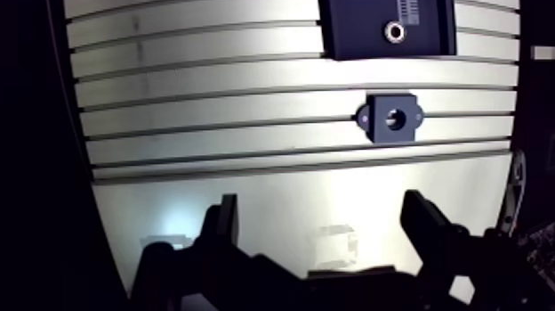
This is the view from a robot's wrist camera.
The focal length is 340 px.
Q: is the spot at pixel 266,124 closer than 80 cm to the camera
Reply YES or NO.
A: YES
Q: does the camera sit more than 110 cm from the spot at pixel 113,102
Reply YES or NO.
A: NO
Q: Tell me the distance between the camera and the spot at pixel 517,204. Measure in centimetres.
A: about 59 cm
Q: I'm wondering how far the spot at pixel 517,204 is from the spot at pixel 175,201. Measure in centimetres.
A: about 68 cm
Q: Compute the depth of the spot at pixel 462,139 in camera coordinates. Measure in centimetres.
A: about 57 cm
Q: Looking at this photo, what's the depth of the spot at pixel 368,153 in centimetres?
A: about 56 cm
Q: From this vantage point, how far off is the spot at pixel 175,201 in centimetres?
A: about 54 cm
Q: Depth to the spot at pixel 378,13, please. Measure in centimetres.
A: about 47 cm
